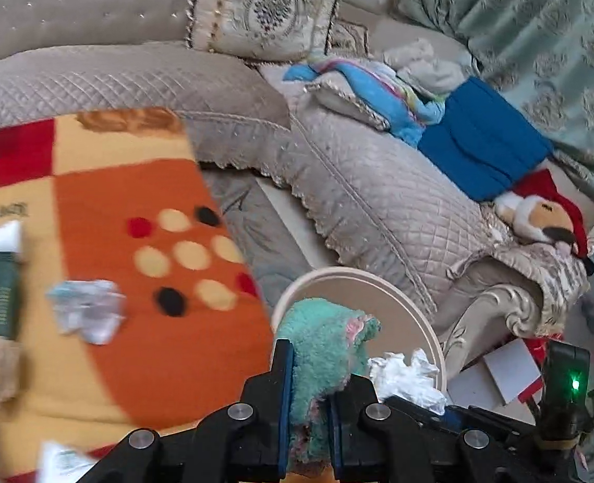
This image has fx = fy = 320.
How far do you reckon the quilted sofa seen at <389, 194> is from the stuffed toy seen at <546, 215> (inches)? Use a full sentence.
Measured point to point, the quilted sofa seen at <389, 194> and the stuffed toy seen at <546, 215> are 21.0 inches apart.
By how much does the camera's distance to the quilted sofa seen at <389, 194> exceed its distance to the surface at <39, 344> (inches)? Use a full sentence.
The quilted sofa seen at <389, 194> is farther from the camera than the surface at <39, 344> by 25.2 inches.
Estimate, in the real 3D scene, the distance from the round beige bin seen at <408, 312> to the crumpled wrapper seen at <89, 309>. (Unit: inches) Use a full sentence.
The segment joining the round beige bin seen at <408, 312> and the crumpled wrapper seen at <89, 309> has a length of 16.7 inches.
